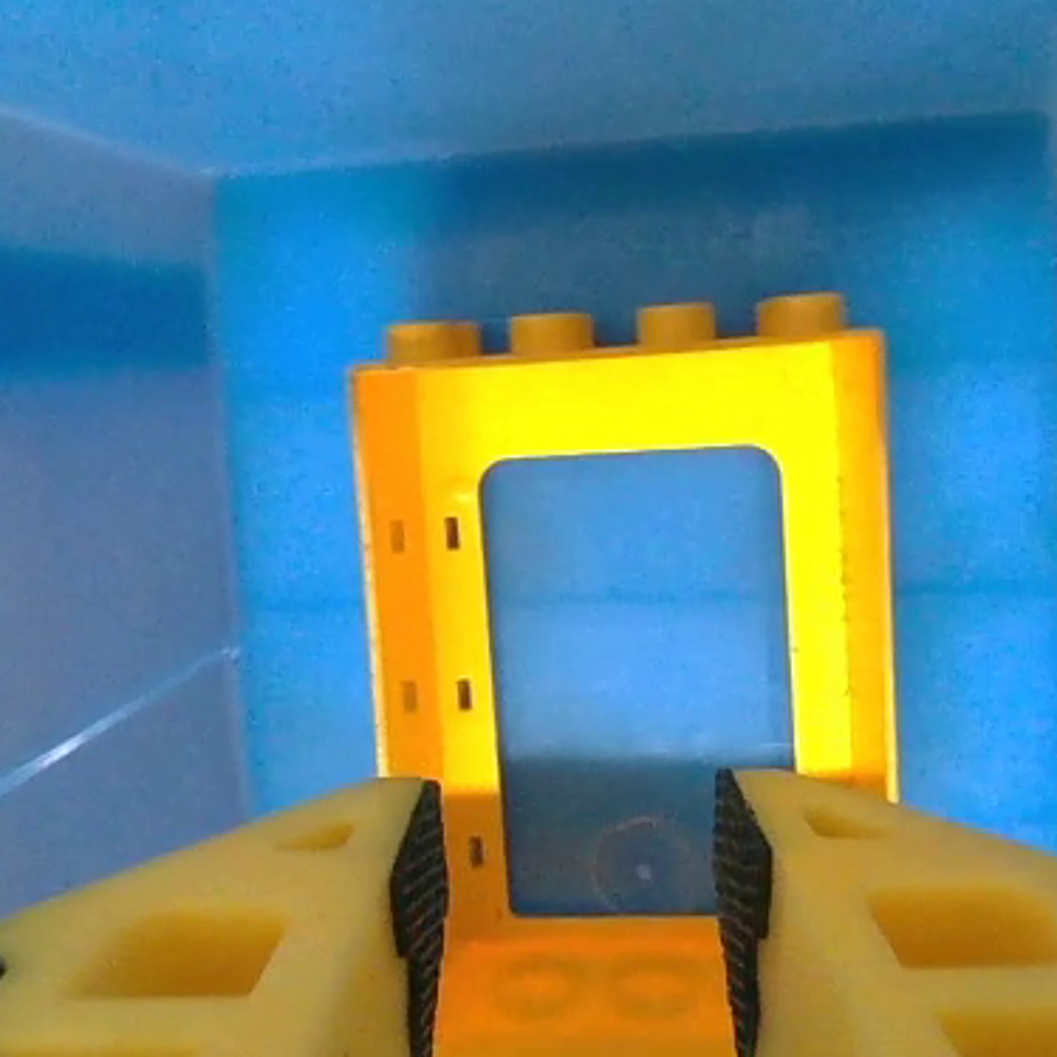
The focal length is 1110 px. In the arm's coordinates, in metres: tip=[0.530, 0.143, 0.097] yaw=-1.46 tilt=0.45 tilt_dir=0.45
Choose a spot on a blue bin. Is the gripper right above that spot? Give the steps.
Blue bin: at (614, 40)
Spot straight below the gripper: (648, 634)
Offset right in the picture ~ 0.001 m
Offset up in the picture ~ 0.073 m
Picture right, in the arm's axes = (cos(yaw), sin(yaw)) = (cos(-1.46), sin(-1.46)) = (0.111, -0.994)
Picture up, in the arm's axes = (-sin(yaw), cos(yaw)) = (0.994, 0.111)
Move = offset right * picture right + offset up * picture up = 0.001 * (0.111, -0.994) + 0.073 * (0.994, 0.111) = (0.073, 0.007) m
New position = tip + move = (0.530, 0.143) + (0.073, 0.007) = (0.603, 0.150) m
Distance to move = sqrt(0.073**2 + 0.007**2) = 0.073 m
Lined up (within 0.02 m)? 0.073 >= 0.02, so no
